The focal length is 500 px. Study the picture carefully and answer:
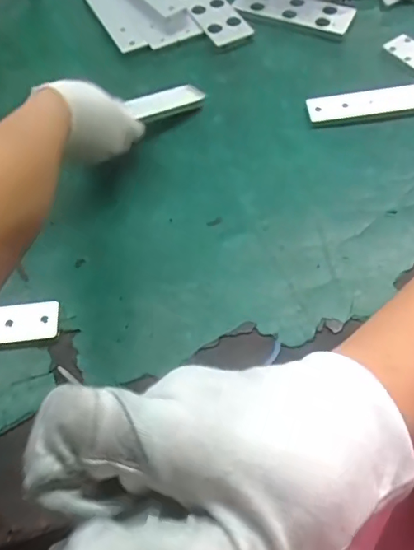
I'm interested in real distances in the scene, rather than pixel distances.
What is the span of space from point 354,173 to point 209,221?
172 mm

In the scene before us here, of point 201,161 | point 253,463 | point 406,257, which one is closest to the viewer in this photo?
point 253,463

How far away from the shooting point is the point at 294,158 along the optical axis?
0.566m

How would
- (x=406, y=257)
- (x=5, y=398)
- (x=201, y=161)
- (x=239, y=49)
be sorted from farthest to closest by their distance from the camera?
1. (x=239, y=49)
2. (x=201, y=161)
3. (x=406, y=257)
4. (x=5, y=398)

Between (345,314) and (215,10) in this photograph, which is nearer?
(345,314)

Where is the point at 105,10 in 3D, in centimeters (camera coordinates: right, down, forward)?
(-13.9, -36.6, 70.9)

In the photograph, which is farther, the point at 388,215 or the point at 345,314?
the point at 388,215

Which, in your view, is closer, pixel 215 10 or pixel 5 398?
pixel 5 398

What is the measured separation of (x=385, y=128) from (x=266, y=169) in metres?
0.152

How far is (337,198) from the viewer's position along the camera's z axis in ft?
1.782

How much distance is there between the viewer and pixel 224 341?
0.467 meters

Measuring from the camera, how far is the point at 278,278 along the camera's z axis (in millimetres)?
500

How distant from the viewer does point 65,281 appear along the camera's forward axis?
51.1 cm

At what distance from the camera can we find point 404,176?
21.77 inches

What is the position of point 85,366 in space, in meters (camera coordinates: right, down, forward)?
(-0.110, 0.084, 0.461)

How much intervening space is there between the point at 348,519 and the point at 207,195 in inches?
17.30

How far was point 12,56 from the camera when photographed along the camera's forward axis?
0.660 metres

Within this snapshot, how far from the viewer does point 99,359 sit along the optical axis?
0.467m

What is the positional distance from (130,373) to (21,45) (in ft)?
1.573

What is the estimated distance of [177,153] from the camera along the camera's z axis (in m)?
0.582

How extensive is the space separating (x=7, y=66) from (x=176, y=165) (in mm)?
267

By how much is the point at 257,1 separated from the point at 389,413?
2.257 ft

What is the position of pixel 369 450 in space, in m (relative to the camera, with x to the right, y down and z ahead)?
(0.053, 0.057, 0.159)
